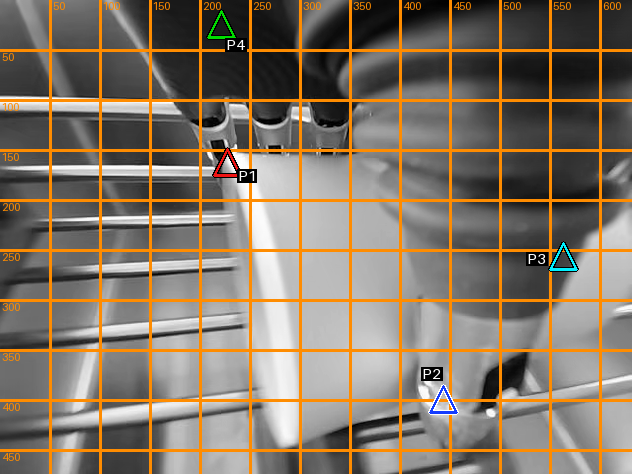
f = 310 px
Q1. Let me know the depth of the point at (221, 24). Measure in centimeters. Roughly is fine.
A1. 6cm.

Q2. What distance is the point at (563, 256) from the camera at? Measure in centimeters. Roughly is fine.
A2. 5cm.

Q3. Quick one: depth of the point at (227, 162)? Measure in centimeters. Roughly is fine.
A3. 10cm.

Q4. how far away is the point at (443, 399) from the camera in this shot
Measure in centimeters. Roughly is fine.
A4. 7cm.

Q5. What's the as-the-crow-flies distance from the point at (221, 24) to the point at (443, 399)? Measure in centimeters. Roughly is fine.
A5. 9cm.

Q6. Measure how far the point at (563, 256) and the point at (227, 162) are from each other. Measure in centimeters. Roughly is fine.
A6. 9cm.

